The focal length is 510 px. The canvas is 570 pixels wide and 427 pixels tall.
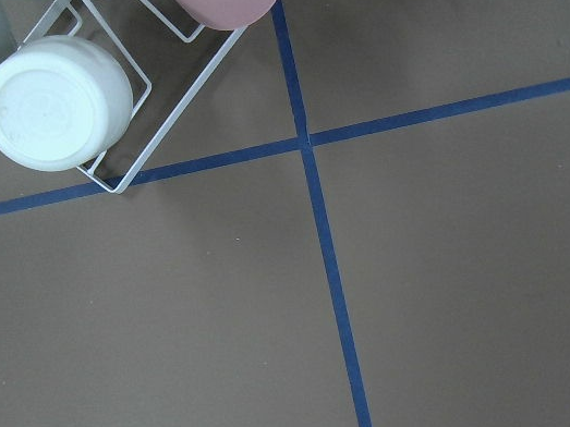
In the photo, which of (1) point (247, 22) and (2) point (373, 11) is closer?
(1) point (247, 22)

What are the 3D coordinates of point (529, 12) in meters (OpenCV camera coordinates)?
(0.186, -0.154, 0.389)

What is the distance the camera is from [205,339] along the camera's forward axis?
15.66 inches

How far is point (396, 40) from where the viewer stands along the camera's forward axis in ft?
1.29

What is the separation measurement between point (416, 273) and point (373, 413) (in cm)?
11.4

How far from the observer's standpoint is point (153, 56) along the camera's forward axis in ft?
1.32

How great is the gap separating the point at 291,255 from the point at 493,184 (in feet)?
0.54

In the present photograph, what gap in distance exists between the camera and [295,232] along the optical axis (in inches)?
15.58

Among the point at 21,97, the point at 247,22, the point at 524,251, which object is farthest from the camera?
the point at 524,251

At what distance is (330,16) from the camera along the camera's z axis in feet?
1.30

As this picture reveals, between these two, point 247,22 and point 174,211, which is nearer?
point 247,22

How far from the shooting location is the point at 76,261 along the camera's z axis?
404mm

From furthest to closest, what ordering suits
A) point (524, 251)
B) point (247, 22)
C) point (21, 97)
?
point (524, 251)
point (247, 22)
point (21, 97)

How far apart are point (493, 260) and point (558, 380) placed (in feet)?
0.34

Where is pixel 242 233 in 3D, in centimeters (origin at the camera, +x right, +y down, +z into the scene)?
(-3.3, 1.6, 39.8)

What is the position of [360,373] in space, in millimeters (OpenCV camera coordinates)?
(58, 124, 391)

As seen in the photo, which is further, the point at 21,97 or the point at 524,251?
the point at 524,251

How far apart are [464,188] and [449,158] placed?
2.6cm

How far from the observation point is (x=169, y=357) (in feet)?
1.31

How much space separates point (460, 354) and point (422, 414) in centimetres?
5.5

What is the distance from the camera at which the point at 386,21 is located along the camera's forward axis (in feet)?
1.29

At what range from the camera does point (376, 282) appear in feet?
1.28

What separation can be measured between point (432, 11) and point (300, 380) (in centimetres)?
30.4
